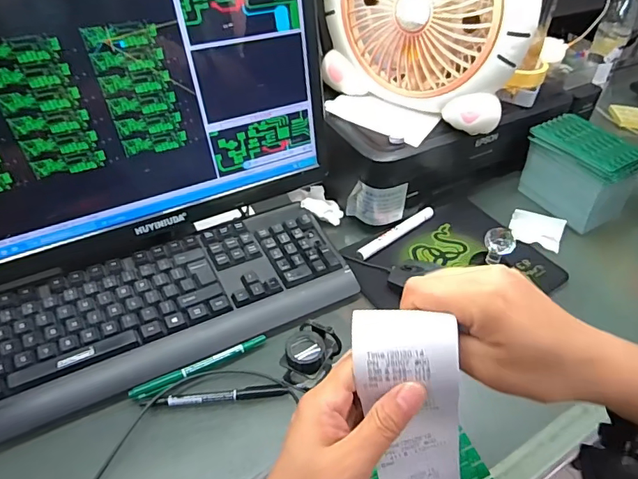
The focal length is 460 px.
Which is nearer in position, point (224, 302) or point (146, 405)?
point (146, 405)

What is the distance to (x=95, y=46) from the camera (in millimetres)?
441

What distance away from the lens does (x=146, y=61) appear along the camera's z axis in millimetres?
465

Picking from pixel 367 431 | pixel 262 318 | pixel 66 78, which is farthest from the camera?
pixel 262 318

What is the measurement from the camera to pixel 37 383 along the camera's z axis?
17.32 inches

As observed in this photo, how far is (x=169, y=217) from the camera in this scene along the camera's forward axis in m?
0.545

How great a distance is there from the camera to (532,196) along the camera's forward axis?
27.64 inches

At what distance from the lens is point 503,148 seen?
69.2cm

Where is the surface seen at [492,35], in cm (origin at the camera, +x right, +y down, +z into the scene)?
(19.6, -22.7, 51.9)

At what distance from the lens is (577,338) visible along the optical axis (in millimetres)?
239

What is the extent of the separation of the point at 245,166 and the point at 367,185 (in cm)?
15.6

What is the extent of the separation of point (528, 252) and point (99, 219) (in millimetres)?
530

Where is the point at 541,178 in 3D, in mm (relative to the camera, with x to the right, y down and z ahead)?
(339, -91, 675)

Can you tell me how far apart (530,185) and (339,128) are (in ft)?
1.049

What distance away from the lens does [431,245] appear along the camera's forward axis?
622 mm

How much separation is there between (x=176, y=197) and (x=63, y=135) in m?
0.121

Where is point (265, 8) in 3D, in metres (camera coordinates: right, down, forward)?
(-0.052, -0.232, 0.495)

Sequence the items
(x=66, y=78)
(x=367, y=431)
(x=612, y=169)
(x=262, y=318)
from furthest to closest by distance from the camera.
1. (x=612, y=169)
2. (x=262, y=318)
3. (x=66, y=78)
4. (x=367, y=431)

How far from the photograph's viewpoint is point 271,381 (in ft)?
1.520

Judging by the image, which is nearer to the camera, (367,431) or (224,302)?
(367,431)

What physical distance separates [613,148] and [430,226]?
27.4cm

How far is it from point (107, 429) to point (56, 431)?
0.049m

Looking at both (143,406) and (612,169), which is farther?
(612,169)
